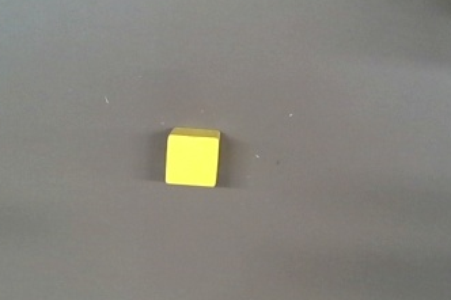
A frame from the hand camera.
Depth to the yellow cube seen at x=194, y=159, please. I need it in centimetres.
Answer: Looks like 51.1 cm.
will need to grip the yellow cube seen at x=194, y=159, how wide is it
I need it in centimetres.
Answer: 5.4 cm
